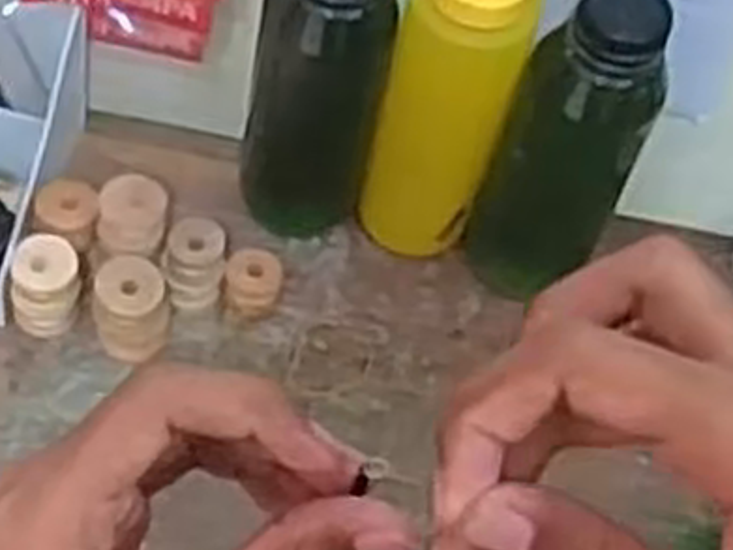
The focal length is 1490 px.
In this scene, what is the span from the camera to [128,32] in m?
0.743

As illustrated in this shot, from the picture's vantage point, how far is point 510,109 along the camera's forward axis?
2.323ft

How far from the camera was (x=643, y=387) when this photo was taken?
286 mm

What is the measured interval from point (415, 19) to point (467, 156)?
0.080 meters

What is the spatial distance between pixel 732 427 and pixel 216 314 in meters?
0.489

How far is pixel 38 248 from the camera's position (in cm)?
71.7

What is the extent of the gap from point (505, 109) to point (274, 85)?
0.358ft

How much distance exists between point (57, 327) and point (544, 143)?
0.832 feet

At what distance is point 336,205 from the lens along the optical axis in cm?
78.0

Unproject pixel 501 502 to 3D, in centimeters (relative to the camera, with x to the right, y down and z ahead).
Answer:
(2.7, 4.6, 30.5)

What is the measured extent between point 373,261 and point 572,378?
500 millimetres

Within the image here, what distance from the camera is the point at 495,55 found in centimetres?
68.3

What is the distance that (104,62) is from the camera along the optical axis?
80.4 centimetres

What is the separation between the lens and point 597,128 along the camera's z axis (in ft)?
2.301

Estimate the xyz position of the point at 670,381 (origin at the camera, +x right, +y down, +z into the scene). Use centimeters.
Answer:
(5.6, 2.0, 28.5)

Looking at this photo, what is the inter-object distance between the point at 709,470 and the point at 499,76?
0.429m

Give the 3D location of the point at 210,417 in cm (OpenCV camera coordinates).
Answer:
(-3.4, 3.1, 32.2)

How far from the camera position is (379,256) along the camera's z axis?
0.789 metres
